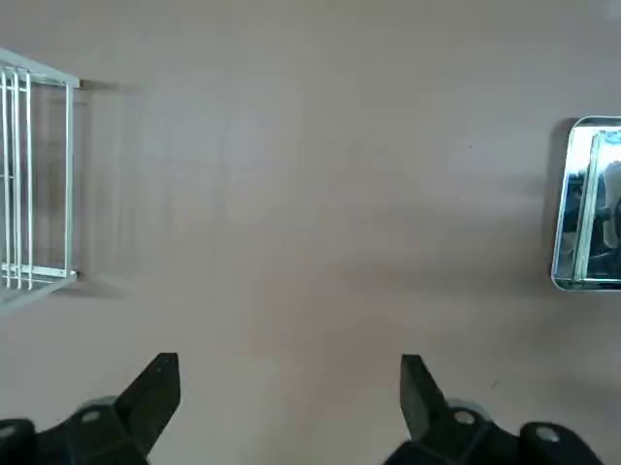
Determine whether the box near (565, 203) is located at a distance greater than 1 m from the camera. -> no
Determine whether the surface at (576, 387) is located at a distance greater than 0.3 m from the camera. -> yes
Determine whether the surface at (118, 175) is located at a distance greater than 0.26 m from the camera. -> yes
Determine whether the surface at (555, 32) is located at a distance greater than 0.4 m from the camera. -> yes
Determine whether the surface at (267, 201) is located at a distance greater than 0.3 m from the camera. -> yes
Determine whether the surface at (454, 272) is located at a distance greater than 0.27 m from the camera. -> yes
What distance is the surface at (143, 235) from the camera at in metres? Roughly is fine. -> 0.60 m
